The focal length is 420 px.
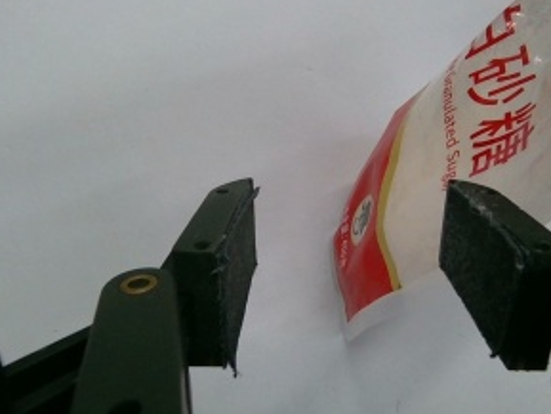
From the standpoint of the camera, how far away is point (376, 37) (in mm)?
291

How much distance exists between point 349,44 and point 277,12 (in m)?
0.054

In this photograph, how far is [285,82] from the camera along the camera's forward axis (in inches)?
9.98

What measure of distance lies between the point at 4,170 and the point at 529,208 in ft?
0.686

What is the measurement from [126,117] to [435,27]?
24.0 cm

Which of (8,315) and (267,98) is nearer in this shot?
(8,315)

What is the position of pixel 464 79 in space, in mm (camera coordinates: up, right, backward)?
(46, 68, -144)

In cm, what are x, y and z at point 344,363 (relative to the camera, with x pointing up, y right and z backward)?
(-7.1, 3.1, -18.5)

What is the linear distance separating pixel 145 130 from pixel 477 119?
0.160 metres

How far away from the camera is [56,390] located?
6.8 centimetres

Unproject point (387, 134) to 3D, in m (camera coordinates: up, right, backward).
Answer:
(0.032, 0.050, -0.179)

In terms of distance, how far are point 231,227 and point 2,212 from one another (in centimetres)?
14.9

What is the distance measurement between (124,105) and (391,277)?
164mm

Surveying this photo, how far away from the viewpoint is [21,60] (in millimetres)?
223

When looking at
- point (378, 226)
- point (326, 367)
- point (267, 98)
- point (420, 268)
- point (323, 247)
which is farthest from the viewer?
point (267, 98)

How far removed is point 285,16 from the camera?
0.281 m

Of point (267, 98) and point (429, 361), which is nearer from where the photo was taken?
point (429, 361)

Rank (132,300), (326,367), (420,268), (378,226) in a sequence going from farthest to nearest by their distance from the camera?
1. (326,367)
2. (378,226)
3. (420,268)
4. (132,300)

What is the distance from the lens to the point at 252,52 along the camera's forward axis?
259 millimetres

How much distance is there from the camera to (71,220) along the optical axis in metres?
0.192

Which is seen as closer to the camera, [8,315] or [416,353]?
[8,315]

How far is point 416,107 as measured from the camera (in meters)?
0.163

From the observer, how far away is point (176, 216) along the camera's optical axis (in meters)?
0.201
